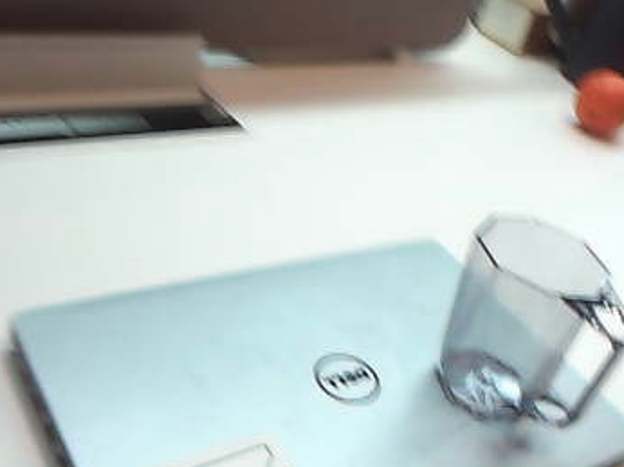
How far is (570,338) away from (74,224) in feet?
1.149

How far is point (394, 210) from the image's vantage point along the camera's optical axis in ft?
2.359

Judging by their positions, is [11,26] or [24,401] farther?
[11,26]

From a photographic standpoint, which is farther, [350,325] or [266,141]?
[266,141]

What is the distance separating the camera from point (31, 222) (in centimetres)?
58.7

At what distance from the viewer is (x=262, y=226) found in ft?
2.129

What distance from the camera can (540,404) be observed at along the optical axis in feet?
1.668

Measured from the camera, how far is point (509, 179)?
830mm

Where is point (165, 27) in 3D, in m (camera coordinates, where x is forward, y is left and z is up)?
(0.812, 0.145, 0.204)

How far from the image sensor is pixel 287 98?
86.6cm

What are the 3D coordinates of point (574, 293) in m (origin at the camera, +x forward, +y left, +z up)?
(0.469, -0.152, -0.035)

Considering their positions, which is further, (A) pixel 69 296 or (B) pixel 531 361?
(A) pixel 69 296

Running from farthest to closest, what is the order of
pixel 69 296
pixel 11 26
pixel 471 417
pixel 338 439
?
1. pixel 11 26
2. pixel 69 296
3. pixel 471 417
4. pixel 338 439

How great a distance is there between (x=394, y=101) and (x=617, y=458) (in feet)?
1.743

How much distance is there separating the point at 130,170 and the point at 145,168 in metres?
0.012

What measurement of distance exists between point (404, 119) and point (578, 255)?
0.440 meters

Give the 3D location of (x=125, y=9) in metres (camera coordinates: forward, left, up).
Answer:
(0.775, 0.175, 0.211)

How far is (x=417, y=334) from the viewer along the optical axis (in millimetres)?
545

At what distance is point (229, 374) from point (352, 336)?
91 millimetres

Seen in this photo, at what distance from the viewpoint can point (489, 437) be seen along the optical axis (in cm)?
48.0

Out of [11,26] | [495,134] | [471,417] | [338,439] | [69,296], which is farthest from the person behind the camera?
[495,134]

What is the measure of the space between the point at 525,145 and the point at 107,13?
0.470 meters

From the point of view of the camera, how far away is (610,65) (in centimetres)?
112.1
